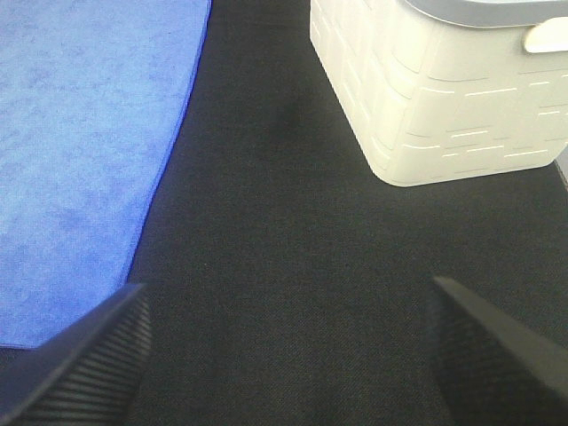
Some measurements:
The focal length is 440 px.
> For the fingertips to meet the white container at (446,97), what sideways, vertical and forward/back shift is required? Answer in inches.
5.4 inches right, 0.8 inches up, 10.4 inches forward
